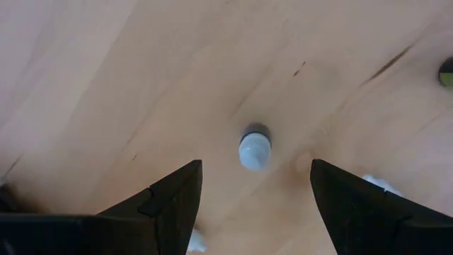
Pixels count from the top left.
The z-distance from the camera to the tiny white-capped dropper bottle seen at (255, 148) is 12.3cm.
Relative to where the gripper currently aims, the tiny white-capped dropper bottle seen at (255, 148) lies 0.4cm right and 0.4cm up.
